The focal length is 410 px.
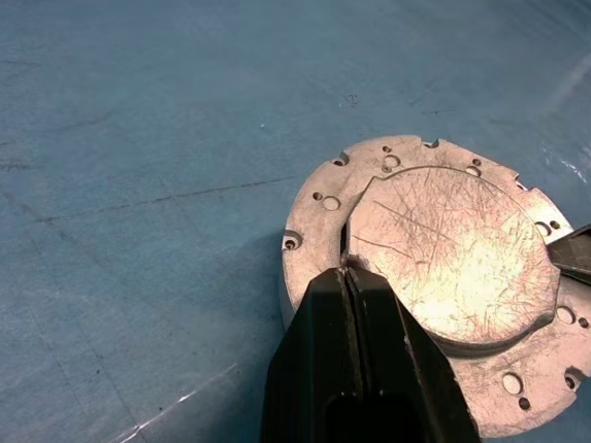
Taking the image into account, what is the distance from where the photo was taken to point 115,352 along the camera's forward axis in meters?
0.117

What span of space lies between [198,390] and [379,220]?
7.1 cm

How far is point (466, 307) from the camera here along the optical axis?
0.102m

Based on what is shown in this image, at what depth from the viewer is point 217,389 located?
120 millimetres

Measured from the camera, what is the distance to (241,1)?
0.257 metres

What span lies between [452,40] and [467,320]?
0.294 meters

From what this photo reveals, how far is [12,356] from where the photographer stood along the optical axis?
0.108 m

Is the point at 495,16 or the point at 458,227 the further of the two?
the point at 495,16

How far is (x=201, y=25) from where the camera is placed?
23.0 centimetres

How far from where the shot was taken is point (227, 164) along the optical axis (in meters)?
0.174

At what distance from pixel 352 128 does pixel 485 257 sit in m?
0.119

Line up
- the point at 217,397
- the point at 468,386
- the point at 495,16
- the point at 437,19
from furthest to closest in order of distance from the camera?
the point at 495,16
the point at 437,19
the point at 217,397
the point at 468,386

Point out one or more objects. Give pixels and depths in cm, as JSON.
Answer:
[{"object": "lid", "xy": [450, 252], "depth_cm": 11.0}]

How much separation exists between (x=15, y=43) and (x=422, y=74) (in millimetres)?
229

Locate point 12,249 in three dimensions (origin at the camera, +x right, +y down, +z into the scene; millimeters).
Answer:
(-86, 9, 125)

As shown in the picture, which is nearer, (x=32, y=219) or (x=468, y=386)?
(x=468, y=386)

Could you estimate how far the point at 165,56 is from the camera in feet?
0.672

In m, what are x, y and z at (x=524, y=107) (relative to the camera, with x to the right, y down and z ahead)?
(0.172, -0.086, 0.301)
